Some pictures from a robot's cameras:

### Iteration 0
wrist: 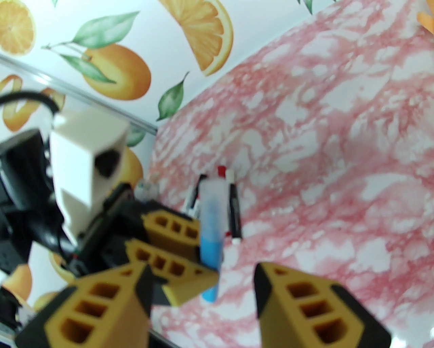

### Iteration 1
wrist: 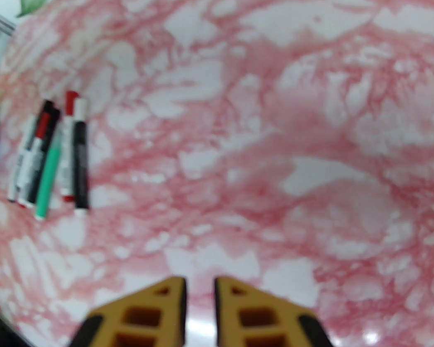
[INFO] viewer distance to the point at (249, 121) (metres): 0.230
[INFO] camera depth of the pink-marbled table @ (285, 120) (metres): 0.219
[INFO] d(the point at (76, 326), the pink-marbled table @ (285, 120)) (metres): 0.330
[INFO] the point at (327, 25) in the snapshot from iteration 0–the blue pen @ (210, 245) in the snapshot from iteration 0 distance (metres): 0.473
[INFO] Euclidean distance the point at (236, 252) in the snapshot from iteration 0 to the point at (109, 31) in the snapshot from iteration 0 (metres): 0.645

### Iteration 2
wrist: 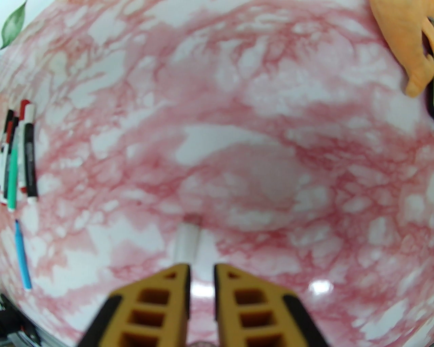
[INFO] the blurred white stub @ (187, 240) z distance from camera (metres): 0.161
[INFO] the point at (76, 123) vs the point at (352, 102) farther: point at (76, 123)

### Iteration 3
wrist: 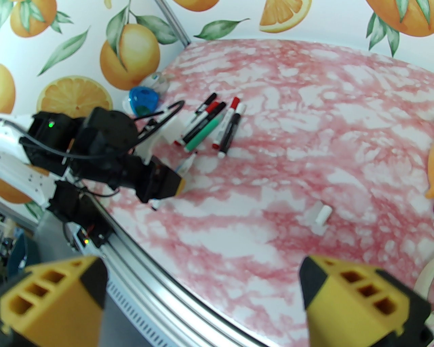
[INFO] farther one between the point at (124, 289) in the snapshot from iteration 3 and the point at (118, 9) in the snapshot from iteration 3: point at (118, 9) in the snapshot from iteration 3

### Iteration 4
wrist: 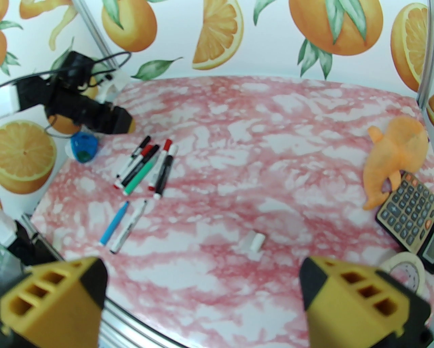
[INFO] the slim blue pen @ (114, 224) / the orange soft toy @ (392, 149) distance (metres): 0.586

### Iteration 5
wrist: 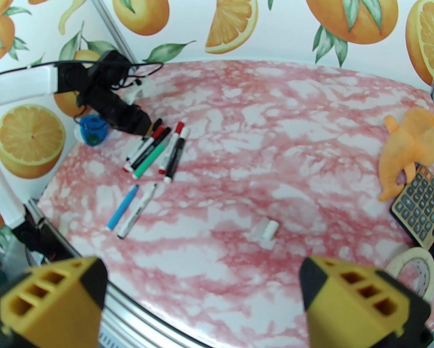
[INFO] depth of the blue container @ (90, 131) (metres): 0.605
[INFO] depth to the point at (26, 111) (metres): 0.577
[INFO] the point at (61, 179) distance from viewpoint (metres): 0.619
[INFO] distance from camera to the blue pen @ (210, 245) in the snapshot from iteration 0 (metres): 0.129
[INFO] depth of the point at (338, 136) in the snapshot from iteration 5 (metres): 0.394
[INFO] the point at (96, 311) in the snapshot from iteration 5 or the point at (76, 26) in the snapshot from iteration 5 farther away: point at (76, 26) in the snapshot from iteration 5
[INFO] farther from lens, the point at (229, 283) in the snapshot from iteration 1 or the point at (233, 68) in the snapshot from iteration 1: point at (233, 68) in the snapshot from iteration 1
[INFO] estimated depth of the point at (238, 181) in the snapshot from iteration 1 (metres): 0.225
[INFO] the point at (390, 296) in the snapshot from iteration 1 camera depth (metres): 0.163
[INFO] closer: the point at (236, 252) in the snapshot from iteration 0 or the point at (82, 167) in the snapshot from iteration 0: point at (82, 167) in the snapshot from iteration 0
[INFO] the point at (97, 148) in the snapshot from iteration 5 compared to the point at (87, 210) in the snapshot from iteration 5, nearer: point at (87, 210) in the snapshot from iteration 5
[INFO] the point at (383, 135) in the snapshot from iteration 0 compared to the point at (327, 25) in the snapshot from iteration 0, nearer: point at (383, 135) in the snapshot from iteration 0
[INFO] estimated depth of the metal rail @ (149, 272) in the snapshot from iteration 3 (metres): 0.387
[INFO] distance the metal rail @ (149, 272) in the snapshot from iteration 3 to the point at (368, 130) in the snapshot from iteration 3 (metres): 0.497
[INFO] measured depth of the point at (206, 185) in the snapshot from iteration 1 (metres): 0.235
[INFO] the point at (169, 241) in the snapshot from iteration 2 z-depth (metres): 0.167
